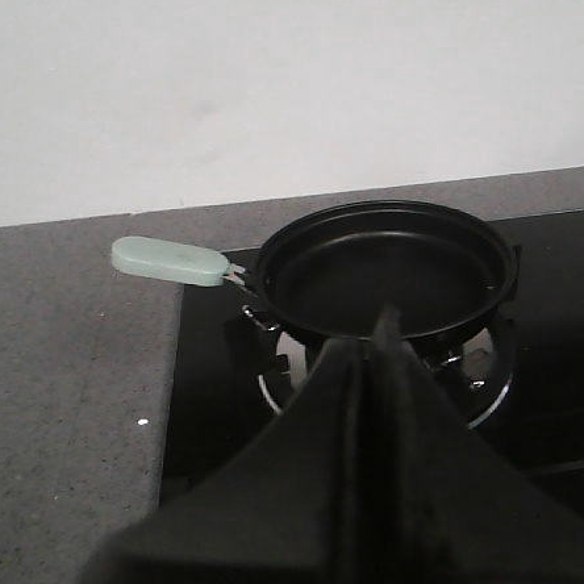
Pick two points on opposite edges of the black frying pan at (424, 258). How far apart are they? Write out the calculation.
Real size ≈ 22.9 cm
Edge pixels: (112, 256), (512, 285)
Size in the image = √((512 - 112)² + (285 - 256)²) = 401 px
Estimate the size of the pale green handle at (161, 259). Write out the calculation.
Real size ≈ 6.4 cm
Edge pixels: (112, 251), (228, 271)
Size in the image = √((228 - 112)² + (271 - 251)²) = 118 px
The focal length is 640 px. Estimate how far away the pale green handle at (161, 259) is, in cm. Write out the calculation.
Distance from the camera = focal length × real size / size in the image = 640 × 6.4 / 118 = 34.7 cm
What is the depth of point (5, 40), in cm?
55.3
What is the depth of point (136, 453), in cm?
39.7
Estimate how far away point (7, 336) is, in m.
0.50
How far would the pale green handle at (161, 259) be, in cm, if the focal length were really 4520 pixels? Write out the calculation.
Distance from the camera = focal length × real size / size in the image = 4520 × 6.4 / 118 = 245.2 cm
